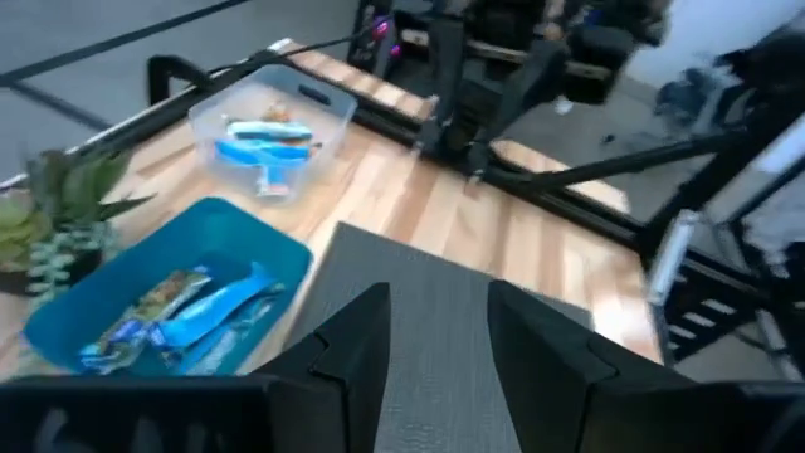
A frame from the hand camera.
Question: Camera view: the blue square dish @ (214, 234) left or right of the gripper?
Answer: For alignment with the blue square dish @ (214, 234), the direction of travel is left.

Question: Is the blue square dish @ (214, 234) beyond where the jaws end up after a 370 millimeters advance along their pointing direction?
Answer: no

